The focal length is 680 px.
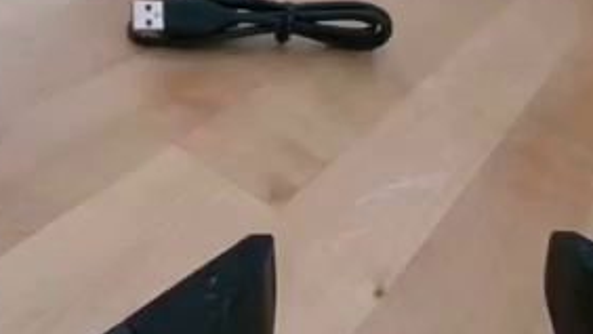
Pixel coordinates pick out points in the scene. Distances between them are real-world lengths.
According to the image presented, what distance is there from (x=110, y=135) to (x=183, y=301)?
0.596 ft

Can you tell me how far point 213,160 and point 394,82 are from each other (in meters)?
0.108

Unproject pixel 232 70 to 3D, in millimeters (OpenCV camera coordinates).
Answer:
(-27, -42, 298)

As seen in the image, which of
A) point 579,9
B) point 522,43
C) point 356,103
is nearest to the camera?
point 356,103

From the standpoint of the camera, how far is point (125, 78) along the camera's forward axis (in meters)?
0.278

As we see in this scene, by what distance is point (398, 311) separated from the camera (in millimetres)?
219

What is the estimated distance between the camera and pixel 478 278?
0.780ft

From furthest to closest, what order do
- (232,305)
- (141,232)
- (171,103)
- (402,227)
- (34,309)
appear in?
1. (171,103)
2. (402,227)
3. (141,232)
4. (34,309)
5. (232,305)

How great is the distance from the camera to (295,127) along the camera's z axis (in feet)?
0.915

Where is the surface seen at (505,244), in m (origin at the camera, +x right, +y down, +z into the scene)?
(0.079, 0.029, 0.254)

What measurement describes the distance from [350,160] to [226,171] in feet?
0.167

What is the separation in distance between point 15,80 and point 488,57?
0.755 ft

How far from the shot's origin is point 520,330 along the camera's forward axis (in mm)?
224

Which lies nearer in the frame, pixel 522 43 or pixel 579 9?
pixel 522 43

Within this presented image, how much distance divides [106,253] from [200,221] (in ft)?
0.107

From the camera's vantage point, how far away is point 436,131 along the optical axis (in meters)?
0.297

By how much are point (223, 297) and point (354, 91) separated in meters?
0.234

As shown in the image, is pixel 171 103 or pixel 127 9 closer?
pixel 171 103

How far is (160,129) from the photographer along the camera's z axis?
26.0cm

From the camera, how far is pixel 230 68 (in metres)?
0.299

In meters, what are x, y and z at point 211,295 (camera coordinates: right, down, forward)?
(-0.010, 0.015, 0.082)

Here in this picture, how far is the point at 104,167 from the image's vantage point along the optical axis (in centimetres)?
24.0
